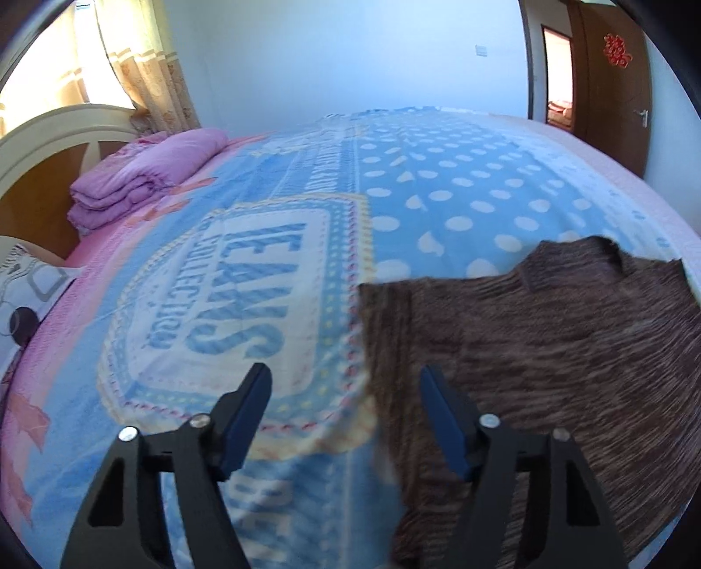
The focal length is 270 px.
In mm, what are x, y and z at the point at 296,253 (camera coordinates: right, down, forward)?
(-45, -43, 256)

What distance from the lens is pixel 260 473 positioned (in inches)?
4.78

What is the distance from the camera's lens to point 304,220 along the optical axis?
295 mm

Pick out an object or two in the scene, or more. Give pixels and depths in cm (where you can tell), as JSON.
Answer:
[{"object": "brown door", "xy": [614, 79]}, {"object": "folded purple quilt", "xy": [145, 180], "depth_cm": 52.8}, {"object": "brown knitted sweater", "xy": [548, 350], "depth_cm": 14.1}, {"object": "wooden headboard", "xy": [40, 145]}]

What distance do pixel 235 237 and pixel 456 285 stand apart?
0.25m

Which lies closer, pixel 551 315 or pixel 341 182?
pixel 551 315

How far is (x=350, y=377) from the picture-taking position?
158 millimetres

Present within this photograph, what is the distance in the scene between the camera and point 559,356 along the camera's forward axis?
136mm

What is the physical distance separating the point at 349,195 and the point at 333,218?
5.7 cm

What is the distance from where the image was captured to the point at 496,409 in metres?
0.12

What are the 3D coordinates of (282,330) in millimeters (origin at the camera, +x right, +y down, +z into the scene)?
(-44, 24, 193)

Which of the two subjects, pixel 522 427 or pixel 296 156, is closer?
pixel 522 427

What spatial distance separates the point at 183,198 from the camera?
47.0 cm

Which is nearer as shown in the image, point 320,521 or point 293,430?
point 320,521

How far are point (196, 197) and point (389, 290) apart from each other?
46.7 centimetres

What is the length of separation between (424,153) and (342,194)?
0.22 metres

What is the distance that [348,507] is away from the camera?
10.4 cm

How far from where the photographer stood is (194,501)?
0.04 metres
